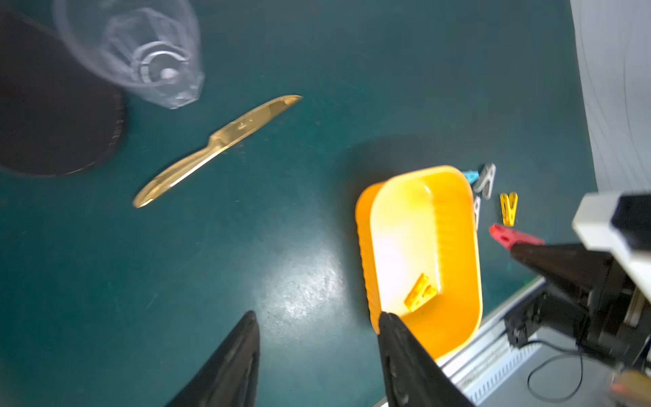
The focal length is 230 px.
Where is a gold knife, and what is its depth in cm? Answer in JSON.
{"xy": [238, 129], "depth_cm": 27.1}
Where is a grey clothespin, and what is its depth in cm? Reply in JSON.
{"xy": [482, 187], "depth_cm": 40.1}
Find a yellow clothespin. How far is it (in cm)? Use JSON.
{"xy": [509, 199], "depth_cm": 43.3}
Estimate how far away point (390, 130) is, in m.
0.34
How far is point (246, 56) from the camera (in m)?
0.27
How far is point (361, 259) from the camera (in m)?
0.34
